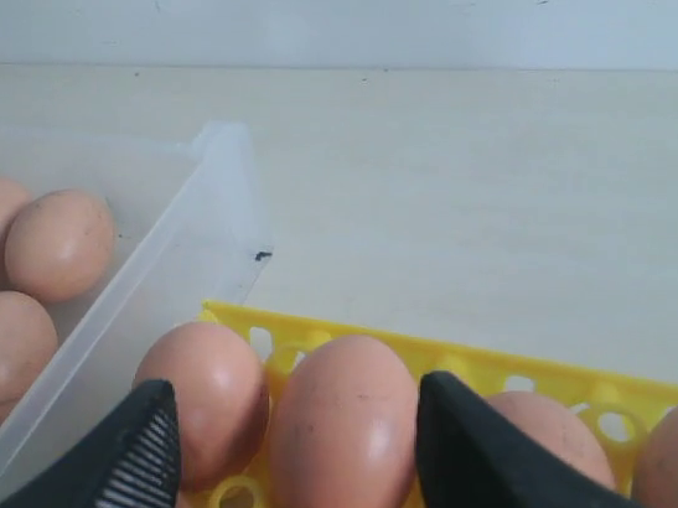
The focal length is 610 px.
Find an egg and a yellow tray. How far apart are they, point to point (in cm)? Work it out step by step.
Egg: pixel (213, 368), depth ≈ 17.1 cm
Yellow tray: pixel (621, 405), depth ≈ 17.7 cm
Offset across the image ≈ 11.7 cm
Depth offset = 17.7 − 17.1 = 0.6 cm
Total distance = √(offset across the image² + depth offset²) = √(11.7² + 0.6²) = 11.7 cm
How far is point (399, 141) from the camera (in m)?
0.349
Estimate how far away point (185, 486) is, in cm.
17.2
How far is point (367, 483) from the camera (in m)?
0.149
